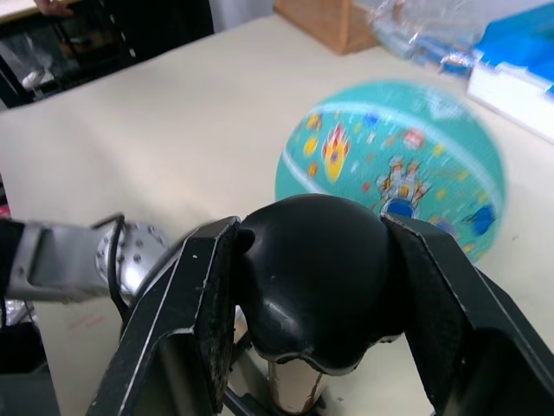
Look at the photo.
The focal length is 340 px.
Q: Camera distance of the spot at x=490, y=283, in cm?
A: 6.2 centimetres
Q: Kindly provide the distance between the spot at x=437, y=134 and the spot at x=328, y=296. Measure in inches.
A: 7.6 inches
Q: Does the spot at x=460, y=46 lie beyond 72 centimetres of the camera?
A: nope
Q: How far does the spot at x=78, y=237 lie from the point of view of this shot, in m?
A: 0.276 metres
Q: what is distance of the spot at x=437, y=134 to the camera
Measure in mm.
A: 225 millimetres
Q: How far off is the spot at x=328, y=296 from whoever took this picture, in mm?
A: 71 millimetres
